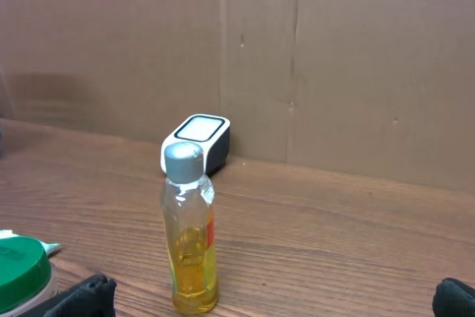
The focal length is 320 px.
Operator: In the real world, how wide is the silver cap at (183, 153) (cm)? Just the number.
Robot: 2.9
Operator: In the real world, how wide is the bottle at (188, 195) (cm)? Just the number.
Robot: 4.0
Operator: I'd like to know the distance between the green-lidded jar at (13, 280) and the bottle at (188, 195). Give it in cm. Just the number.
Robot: 13.5
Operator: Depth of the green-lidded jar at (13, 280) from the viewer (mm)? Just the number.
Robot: 227
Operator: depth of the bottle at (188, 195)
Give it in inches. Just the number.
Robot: 10.4
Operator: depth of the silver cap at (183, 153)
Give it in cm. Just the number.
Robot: 25.4
